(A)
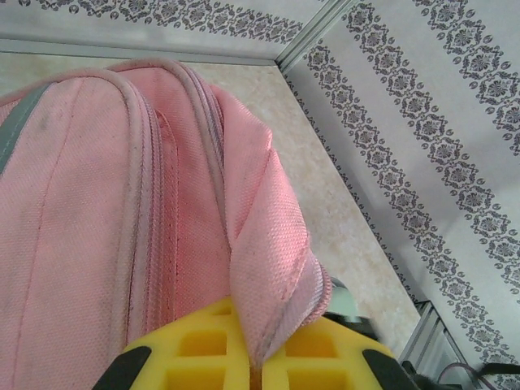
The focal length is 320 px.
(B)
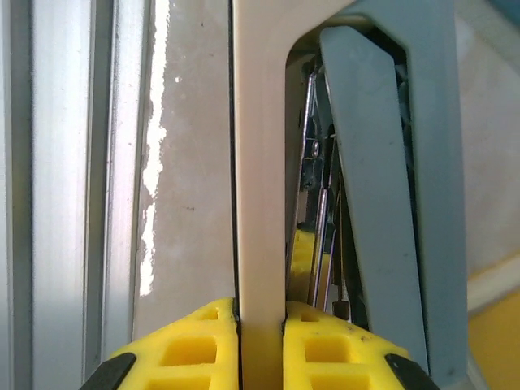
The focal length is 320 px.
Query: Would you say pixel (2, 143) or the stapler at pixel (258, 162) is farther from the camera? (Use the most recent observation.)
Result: pixel (2, 143)
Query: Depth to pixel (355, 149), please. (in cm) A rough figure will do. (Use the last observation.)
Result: 8
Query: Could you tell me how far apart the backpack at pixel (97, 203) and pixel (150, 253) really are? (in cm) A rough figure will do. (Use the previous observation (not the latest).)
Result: 3
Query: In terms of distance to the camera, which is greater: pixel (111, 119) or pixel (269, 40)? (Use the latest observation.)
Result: pixel (111, 119)
